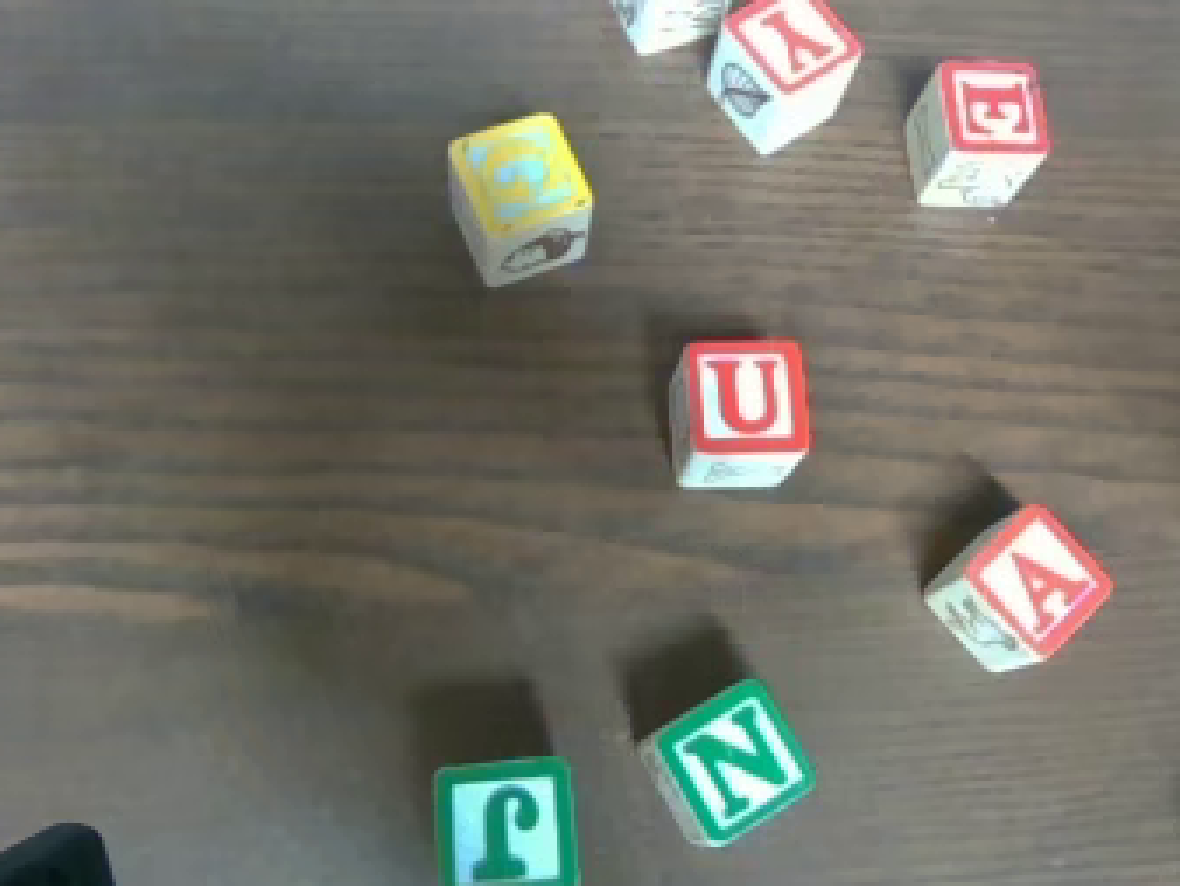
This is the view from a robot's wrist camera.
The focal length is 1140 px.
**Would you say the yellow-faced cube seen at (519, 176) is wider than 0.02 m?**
Yes

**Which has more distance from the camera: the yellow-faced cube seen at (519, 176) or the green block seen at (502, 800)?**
The yellow-faced cube

